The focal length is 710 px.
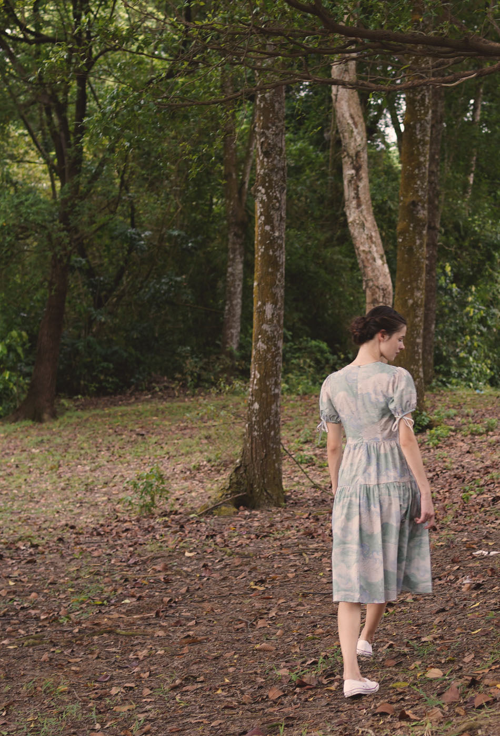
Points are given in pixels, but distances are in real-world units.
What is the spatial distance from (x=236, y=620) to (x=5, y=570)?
2.93 metres

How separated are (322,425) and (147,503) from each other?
5157mm

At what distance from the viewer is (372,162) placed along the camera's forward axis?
19.2m

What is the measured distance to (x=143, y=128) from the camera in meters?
6.68

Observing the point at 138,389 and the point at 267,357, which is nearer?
the point at 267,357

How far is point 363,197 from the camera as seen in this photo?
11914mm

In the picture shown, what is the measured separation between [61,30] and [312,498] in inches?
448

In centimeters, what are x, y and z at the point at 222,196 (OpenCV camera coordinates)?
(-77, -491, 2020)

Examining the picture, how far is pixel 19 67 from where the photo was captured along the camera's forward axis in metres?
14.9

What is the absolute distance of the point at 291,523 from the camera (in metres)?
7.82

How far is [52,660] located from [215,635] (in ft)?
3.84

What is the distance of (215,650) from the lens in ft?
16.1

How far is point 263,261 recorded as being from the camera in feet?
26.8

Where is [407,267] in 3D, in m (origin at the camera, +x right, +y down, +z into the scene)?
(2.44, -1.55, 10.96)

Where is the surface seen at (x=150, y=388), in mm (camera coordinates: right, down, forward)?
(-2867, 583, 20328)

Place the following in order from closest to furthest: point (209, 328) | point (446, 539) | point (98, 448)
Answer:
point (446, 539) → point (98, 448) → point (209, 328)

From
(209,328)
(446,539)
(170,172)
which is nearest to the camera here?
(446,539)

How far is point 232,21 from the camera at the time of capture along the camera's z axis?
4.86 meters

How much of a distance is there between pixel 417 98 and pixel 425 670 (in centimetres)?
897

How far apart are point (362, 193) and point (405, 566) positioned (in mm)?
9202

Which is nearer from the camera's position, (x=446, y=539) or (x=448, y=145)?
(x=446, y=539)

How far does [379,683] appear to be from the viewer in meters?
3.81

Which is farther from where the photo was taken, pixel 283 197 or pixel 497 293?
pixel 497 293
